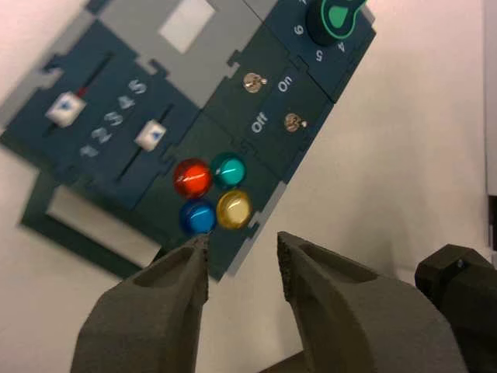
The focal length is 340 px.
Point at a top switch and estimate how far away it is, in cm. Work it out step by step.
Location: (332, 29)
Opposite edges: (307, 22), (355, 22)
Size in pixels = 355 - 307 = 48 px
Real size ≈ 4.6 cm
Distance = focal length * real size / size in pixels = 340 * 4.6 / 48 = 32.6 cm
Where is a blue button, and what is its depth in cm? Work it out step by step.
Location: (198, 213)
Opposite edges: (180, 219), (215, 214)
Size in pixels = sqrt((215 - 180)^2 + (219 - 214)^2) = 35 px
Real size ≈ 2.8 cm
Distance = focal length * real size / size in pixels = 340 * 2.8 / 35 = 27.2 cm
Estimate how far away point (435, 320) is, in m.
0.071
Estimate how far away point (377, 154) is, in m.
0.492
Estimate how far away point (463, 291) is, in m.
0.384
